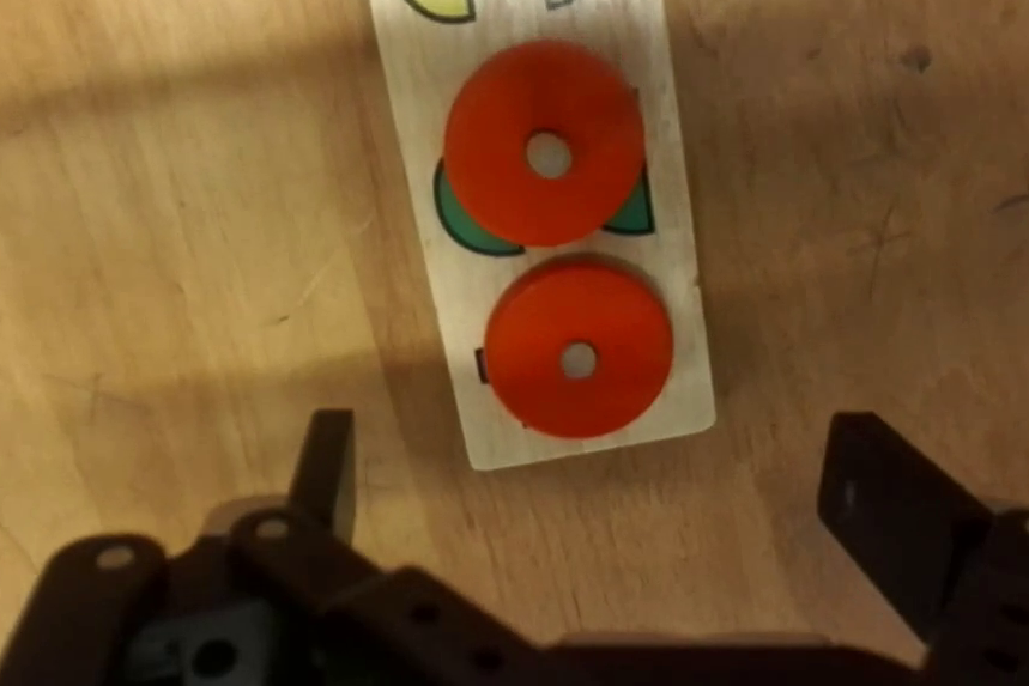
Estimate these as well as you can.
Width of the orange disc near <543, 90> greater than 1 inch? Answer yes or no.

Yes.

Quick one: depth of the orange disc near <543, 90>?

I'd say 15.6 centimetres.

